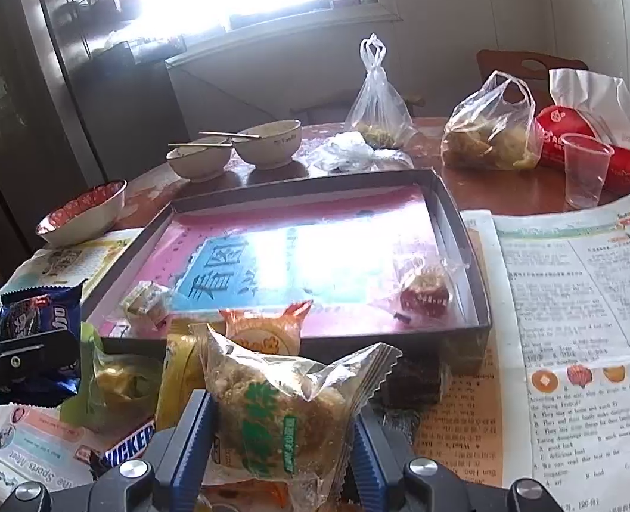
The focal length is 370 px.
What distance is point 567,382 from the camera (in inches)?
6.90

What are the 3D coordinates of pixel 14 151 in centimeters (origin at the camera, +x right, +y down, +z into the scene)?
(-92.5, -37.3, 83.3)

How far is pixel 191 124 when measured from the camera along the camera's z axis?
140.7 cm

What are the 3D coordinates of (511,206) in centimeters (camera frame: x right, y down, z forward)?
(21.6, -6.0, 35.9)

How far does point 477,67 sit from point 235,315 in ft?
4.534

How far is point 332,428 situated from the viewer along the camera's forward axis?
0.098 meters

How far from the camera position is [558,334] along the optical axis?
0.679ft

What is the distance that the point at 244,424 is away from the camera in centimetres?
9.9

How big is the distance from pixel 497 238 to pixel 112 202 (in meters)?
0.499

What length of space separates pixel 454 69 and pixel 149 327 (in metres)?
1.356

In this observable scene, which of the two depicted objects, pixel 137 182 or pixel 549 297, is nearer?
pixel 549 297

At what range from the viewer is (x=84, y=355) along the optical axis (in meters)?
0.217

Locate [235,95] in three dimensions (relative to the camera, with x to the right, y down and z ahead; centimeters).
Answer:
(-29.9, -65.0, 134.3)

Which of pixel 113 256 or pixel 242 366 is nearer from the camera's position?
pixel 242 366

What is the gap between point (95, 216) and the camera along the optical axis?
0.460 meters

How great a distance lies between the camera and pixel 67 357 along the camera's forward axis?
0.145 meters

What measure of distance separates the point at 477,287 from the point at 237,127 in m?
1.382

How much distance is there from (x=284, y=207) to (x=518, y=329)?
270 millimetres

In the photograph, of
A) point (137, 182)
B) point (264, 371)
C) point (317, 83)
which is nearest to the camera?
point (264, 371)

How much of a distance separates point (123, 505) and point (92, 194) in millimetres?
651

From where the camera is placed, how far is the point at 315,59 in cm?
123.9

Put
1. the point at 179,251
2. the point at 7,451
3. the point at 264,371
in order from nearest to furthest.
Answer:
the point at 264,371 → the point at 7,451 → the point at 179,251

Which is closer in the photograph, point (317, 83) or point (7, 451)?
point (7, 451)
